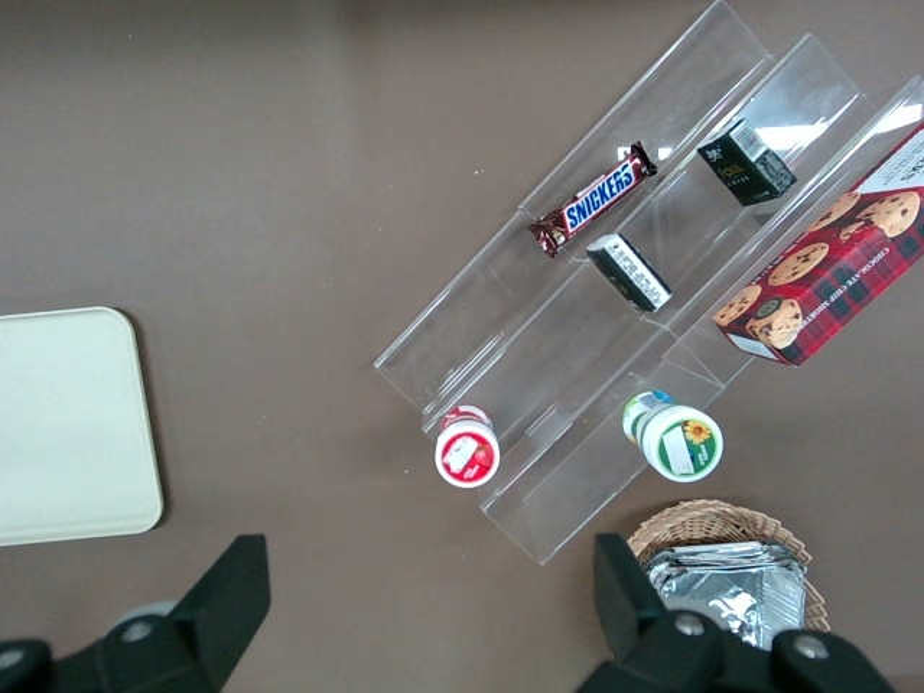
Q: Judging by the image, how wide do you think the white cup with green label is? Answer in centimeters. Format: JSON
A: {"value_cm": 4.6}
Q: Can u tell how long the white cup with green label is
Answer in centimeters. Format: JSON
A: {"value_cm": 7.7}
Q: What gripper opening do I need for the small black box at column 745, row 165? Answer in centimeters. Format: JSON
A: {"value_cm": 4.8}
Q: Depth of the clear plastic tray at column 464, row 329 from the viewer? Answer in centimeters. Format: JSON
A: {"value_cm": 61.9}
